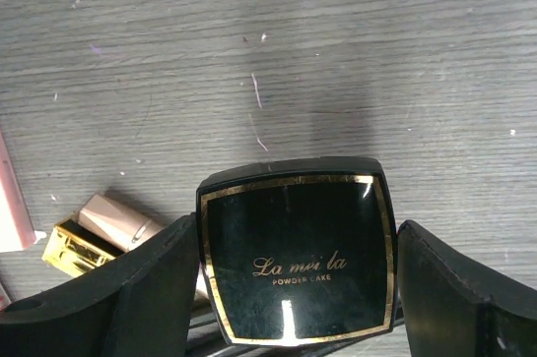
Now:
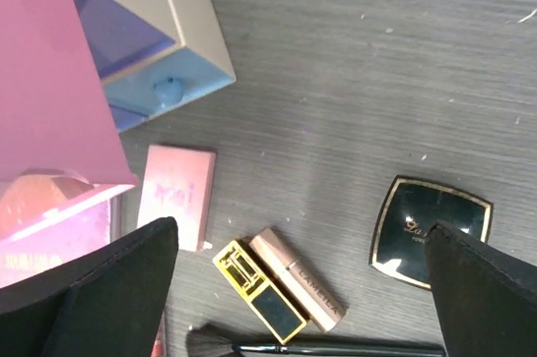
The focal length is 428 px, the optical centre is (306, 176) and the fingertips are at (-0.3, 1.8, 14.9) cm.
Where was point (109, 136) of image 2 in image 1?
out of view
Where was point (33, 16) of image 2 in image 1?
out of view
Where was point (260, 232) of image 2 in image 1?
[86, 203]
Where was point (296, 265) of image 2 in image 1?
[146, 229]
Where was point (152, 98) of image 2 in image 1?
out of view
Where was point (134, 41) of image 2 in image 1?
out of view
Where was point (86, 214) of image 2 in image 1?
out of view
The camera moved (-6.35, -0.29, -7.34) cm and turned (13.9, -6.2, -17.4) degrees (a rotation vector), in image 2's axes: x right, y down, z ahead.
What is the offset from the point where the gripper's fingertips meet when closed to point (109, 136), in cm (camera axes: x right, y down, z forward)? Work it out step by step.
Same point in image 1: out of view, so can't triangulate
Depth ≈ 14.8 cm
Right of the camera = (x - centre x) × depth / focal length = (109 - 306) × 14.8 / 428 = -6.8 cm
Down from the camera = (y - centre y) × depth / focal length = (136 - 176) × 14.8 / 428 = -1.4 cm
From the fingertips = (right, down, depth) - fingertips = (-6.8, -1.4, 14.8) - (-0.3, 1.8, 14.9) = (-6.5, -3.2, -0.1) cm
Between the fingers? no
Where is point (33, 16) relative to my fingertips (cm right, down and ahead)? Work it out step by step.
Same point in image 1: out of view, so can't triangulate
Depth ≈ 13.5 cm
Right of the camera = (x - centre x) × depth / focal length = (33 - 306) × 13.5 / 428 = -8.6 cm
Down from the camera = (y - centre y) × depth / focal length = (16 - 176) × 13.5 / 428 = -5.0 cm
From the fingertips = (right, down, depth) - fingertips = (-8.6, -5.0, 13.5) - (-0.3, 1.8, 14.9) = (-8.3, -6.8, -1.4) cm
Between the fingers? no
